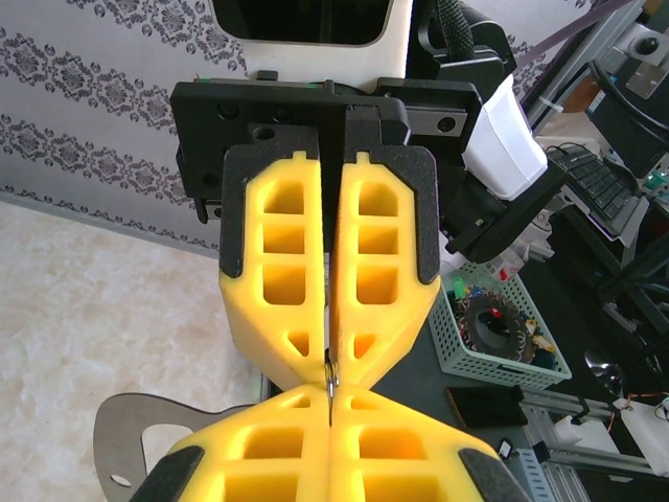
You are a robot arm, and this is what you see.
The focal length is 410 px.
Judging from the image, how far is pixel (182, 137) from the keyboard @ (598, 185)? (Unit: m) Leave out the unit.
Answer:
0.742
Judging from the image, how far is pixel (184, 170) from pixel (664, 342)? (Unit: m) Leave out the unit.
Answer:
3.388
Judging from the image, how far is pixel (438, 19) from pixel (549, 160)? (Unit: m) Leave out the unit.
Answer:
0.241
